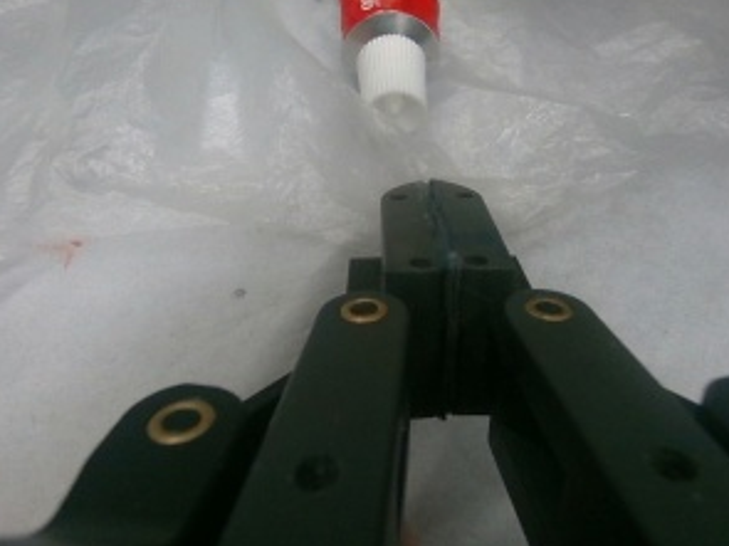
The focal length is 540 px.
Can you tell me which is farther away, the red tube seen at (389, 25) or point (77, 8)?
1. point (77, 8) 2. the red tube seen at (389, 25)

1

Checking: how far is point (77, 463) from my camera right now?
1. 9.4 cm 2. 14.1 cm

1

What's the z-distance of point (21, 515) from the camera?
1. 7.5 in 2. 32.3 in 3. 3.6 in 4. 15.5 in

3

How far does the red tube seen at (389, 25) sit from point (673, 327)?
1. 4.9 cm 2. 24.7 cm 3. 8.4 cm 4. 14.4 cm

3

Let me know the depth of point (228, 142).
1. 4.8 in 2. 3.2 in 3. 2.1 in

1

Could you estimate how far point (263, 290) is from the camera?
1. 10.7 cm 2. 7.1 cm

1

